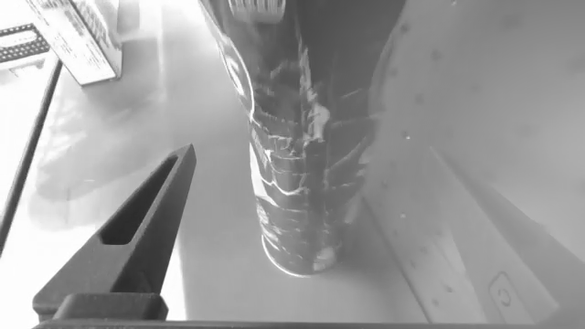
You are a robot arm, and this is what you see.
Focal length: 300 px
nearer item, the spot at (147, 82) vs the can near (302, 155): the can near (302, 155)
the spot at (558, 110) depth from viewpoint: 3.6 in
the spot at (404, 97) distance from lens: 6.3 in
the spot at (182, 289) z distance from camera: 8.8 in
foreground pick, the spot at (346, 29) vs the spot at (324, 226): the spot at (346, 29)
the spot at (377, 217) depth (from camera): 9.3 in
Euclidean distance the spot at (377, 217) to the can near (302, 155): 5.8 in
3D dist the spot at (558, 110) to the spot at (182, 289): 9.4 in
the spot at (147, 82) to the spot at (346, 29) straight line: 14.1 in
